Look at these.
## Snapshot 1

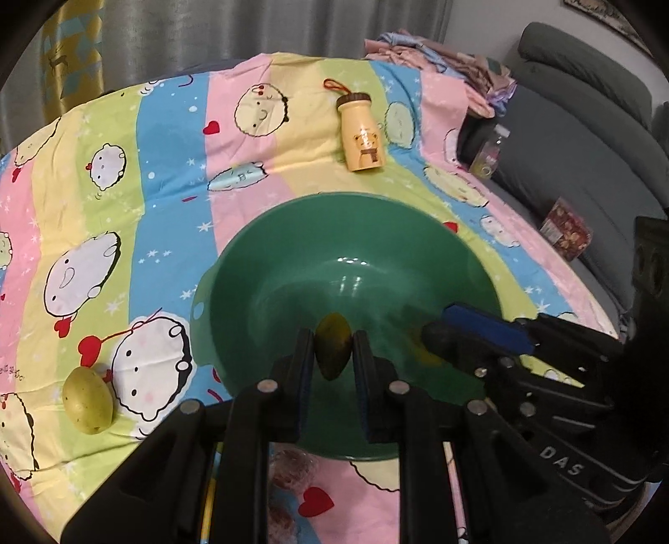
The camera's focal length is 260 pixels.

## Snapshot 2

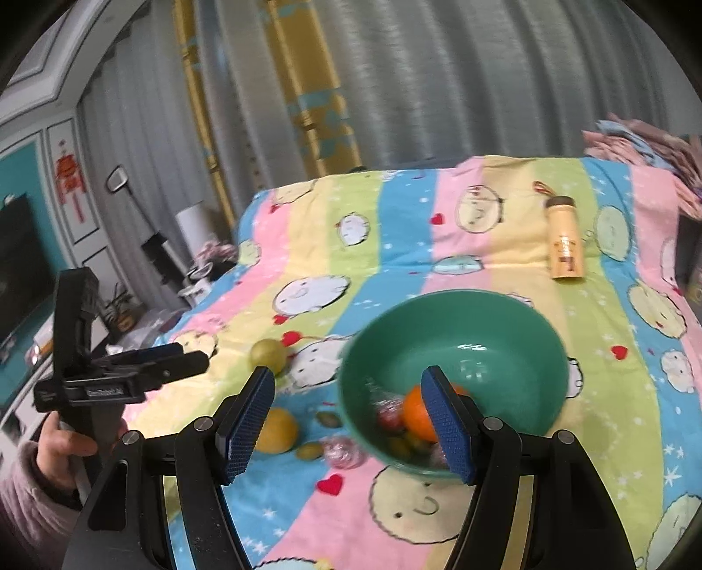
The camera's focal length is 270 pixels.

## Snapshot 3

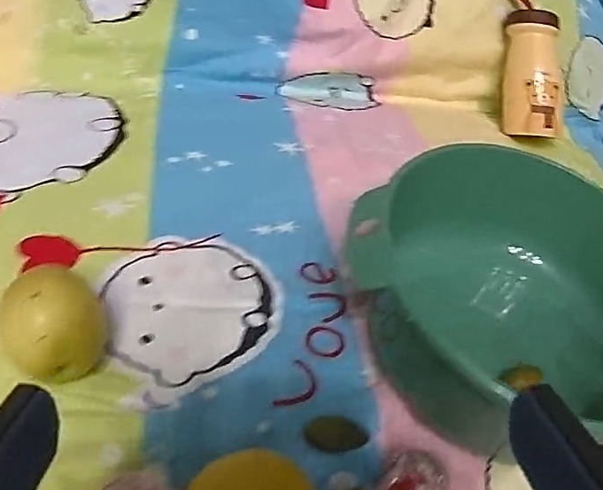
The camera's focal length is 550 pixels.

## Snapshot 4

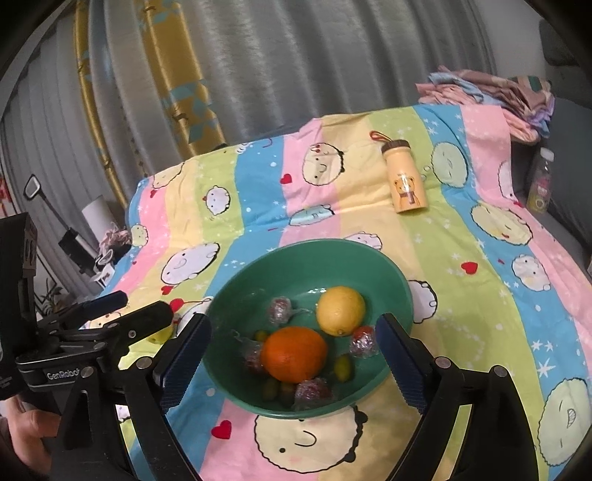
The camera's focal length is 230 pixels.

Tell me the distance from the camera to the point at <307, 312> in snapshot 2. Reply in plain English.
Somewhere near 0.497 m.
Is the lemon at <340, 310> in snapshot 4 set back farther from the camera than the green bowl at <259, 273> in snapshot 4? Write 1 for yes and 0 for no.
0
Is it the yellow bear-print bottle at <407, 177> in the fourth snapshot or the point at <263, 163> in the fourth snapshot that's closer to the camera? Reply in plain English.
The yellow bear-print bottle at <407, 177> in the fourth snapshot, by the look of it.
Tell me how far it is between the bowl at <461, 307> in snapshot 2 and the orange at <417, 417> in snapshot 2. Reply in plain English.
About 0.139 m apart.
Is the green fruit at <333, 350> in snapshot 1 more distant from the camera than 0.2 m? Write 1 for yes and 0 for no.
0
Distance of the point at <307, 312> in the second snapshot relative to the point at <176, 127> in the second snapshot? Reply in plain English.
They're about 1.391 m apart.
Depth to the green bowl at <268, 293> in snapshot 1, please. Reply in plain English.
0.224 m from the camera.
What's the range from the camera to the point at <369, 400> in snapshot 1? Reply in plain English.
Roughly 0.075 m from the viewpoint.
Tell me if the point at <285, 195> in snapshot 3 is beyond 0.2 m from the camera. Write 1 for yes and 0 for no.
1
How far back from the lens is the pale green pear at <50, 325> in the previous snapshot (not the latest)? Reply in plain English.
Close to 0.225 m.
